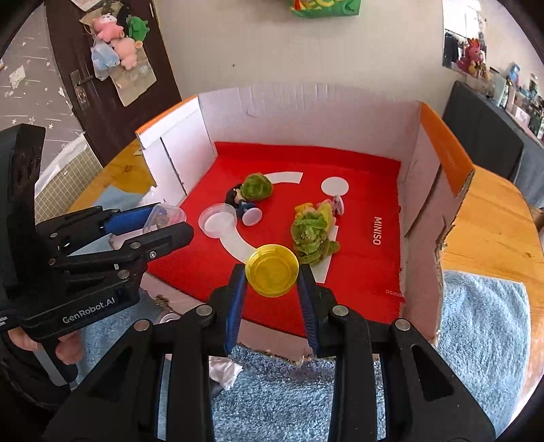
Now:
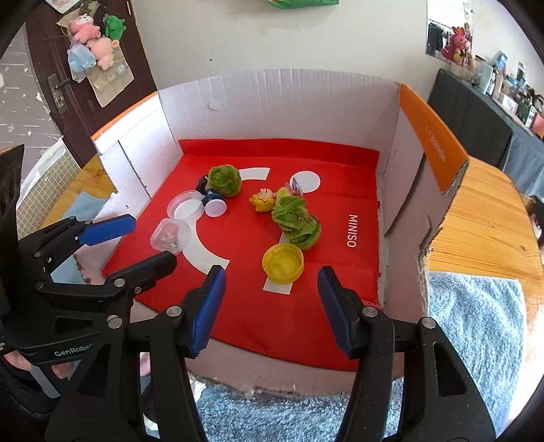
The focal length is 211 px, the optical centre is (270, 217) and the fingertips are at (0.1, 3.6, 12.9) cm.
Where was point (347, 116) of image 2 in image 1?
[374, 129]
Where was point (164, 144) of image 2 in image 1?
[201, 144]
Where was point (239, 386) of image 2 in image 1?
[290, 356]
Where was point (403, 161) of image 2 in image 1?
[422, 170]
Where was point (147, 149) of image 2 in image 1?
[185, 148]
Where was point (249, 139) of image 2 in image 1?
[283, 145]
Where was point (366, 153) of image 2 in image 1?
[390, 163]
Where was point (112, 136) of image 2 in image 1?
[155, 133]
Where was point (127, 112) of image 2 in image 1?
[169, 111]
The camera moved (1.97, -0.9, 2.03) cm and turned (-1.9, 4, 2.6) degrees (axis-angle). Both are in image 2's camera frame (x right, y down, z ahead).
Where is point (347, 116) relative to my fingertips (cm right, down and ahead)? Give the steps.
Match in image 1: (374, 129)
Lens distortion: too large to triangulate
Depth ≈ 17.7 cm
Right of the camera ≈ 7.5 cm
Down from the camera ≈ -9.8 cm
From the fingertips = (right, down, depth) − fingertips = (7.5, -9.8, 17.7) − (0.1, 3.6, 12.9) = (7.4, -13.4, 4.8) cm
If I closed now, would that point be between the fingertips? no
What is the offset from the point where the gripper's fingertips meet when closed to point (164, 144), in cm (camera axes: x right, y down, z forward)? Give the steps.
Match in image 1: (201, 144)
Lens distortion: too large to triangulate
Depth ≈ 24.2 cm
Right of the camera ≈ -14.0 cm
Down from the camera ≈ -9.7 cm
From the fingertips = (right, down, depth) − fingertips = (-14.0, -9.7, 24.2) − (0.1, 3.6, 12.9) = (-14.1, -13.3, 11.3) cm
If I closed now, would that point be between the fingertips? no
